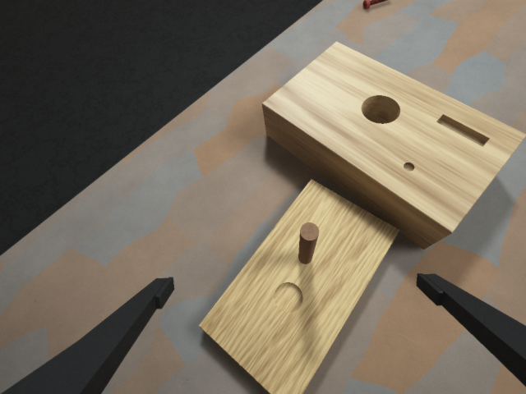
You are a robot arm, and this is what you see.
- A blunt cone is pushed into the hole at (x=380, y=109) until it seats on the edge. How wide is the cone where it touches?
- ~3 centimeters
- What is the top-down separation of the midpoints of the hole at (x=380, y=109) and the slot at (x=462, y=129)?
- ~7 centimeters
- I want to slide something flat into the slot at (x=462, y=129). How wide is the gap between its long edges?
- ~1 centimeter
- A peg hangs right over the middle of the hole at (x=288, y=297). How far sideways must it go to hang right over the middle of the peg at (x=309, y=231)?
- ~4 centimeters
